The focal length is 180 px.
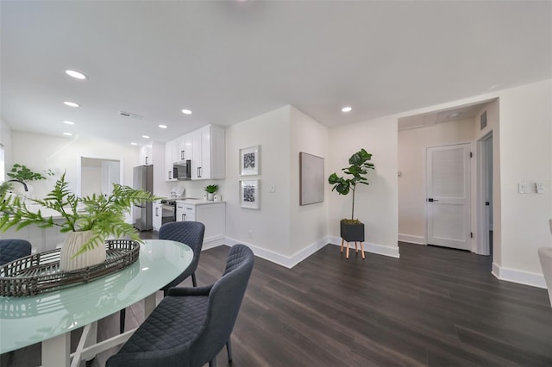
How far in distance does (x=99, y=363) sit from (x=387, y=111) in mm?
4336

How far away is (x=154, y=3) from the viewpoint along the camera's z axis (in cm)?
126

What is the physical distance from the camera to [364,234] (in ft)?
10.6

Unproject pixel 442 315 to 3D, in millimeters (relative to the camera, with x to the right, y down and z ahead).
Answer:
(1583, 1256, 1751)

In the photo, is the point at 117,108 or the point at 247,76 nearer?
the point at 247,76

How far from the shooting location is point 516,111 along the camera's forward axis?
2.31m

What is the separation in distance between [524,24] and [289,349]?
10.2 feet

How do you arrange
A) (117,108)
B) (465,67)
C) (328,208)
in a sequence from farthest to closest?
(328,208) > (117,108) > (465,67)

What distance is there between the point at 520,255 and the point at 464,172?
1.57m

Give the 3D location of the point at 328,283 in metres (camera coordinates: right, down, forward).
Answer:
(0.66, 1.26, 2.32)

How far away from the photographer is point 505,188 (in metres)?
2.35

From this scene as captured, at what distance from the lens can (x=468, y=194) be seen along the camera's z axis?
130 inches

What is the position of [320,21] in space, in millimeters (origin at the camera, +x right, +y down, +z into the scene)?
(338, -1231, 1405)

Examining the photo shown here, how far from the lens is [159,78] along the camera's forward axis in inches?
84.0

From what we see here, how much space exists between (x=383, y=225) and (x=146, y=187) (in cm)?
574

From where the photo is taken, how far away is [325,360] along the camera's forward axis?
4.36 ft

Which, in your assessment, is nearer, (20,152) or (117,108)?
(117,108)

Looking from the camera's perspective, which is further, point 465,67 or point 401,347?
point 465,67

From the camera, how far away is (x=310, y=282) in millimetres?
2365

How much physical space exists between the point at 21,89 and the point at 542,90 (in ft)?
20.9

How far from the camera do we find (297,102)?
2.74m

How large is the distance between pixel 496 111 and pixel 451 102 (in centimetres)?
49

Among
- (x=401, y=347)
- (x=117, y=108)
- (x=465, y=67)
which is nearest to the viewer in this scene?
(x=401, y=347)
